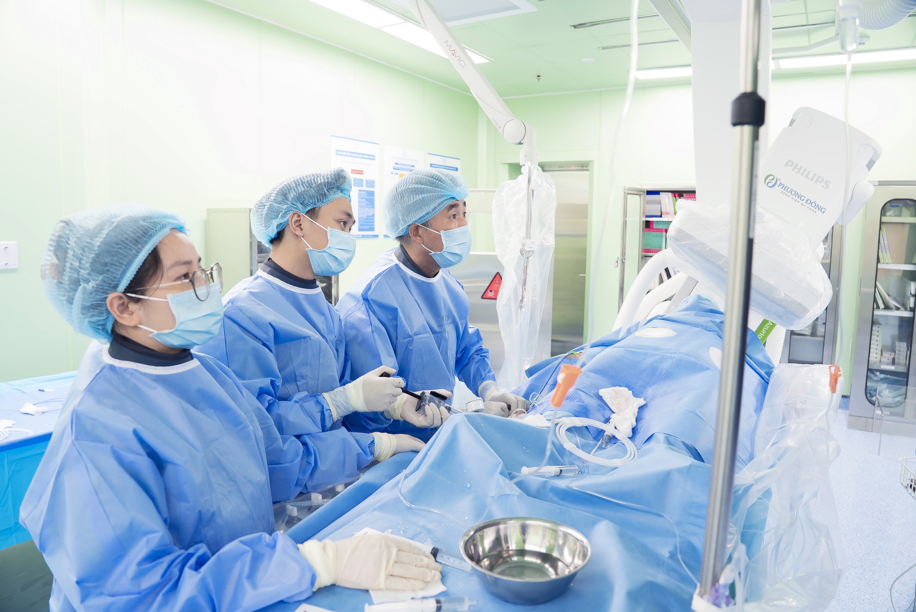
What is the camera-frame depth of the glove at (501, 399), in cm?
173.0
